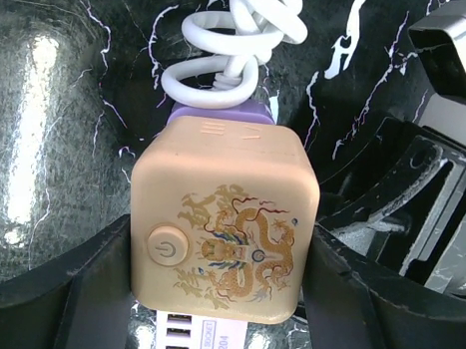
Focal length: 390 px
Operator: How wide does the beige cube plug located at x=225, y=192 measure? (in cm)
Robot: approximately 5 cm
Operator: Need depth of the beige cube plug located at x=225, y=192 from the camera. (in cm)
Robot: approximately 11 cm
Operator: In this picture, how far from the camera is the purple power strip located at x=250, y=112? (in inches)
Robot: approximately 7 in
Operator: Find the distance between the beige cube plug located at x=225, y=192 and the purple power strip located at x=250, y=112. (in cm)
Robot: approximately 7 cm
